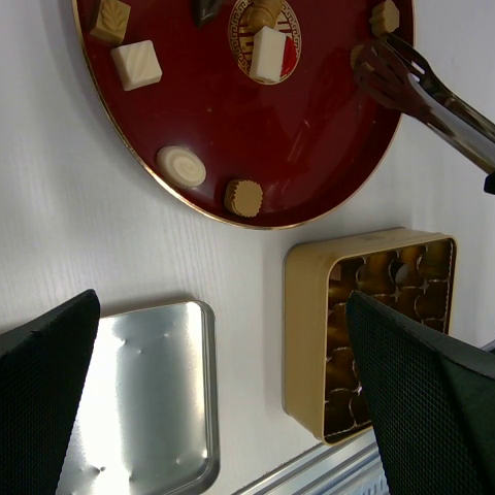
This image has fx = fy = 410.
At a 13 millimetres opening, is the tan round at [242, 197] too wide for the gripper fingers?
Yep
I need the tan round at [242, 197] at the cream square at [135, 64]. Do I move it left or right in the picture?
Left
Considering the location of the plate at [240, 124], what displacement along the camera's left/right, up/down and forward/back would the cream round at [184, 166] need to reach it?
Right by 42 millimetres; up by 40 millimetres; forward by 30 millimetres
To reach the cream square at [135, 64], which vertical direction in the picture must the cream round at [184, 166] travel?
Up
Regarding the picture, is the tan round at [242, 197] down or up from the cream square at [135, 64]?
Down
